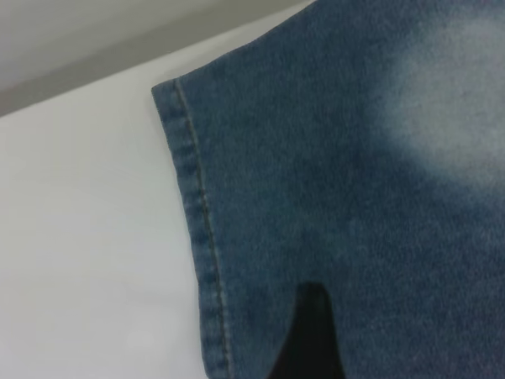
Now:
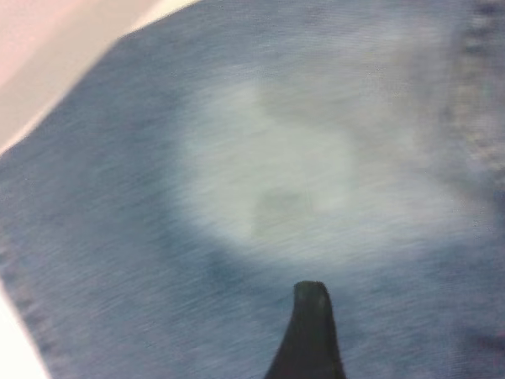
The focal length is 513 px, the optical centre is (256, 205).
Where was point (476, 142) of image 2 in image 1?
out of view
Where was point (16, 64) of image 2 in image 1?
out of view
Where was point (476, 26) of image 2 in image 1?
out of view
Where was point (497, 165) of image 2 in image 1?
out of view
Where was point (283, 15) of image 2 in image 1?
out of view
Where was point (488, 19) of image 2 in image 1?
out of view
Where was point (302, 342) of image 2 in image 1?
on the gripper
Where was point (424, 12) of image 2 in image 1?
out of view
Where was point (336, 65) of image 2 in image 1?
out of view
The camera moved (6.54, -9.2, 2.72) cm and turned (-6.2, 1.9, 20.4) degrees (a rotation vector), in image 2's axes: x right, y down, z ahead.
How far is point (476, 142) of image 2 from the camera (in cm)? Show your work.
Match in image 1: out of view, so can't triangulate
Estimated depth ≈ 22.9 cm
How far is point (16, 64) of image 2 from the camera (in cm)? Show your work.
Match in image 1: out of view, so can't triangulate
Estimated depth ≈ 25.9 cm
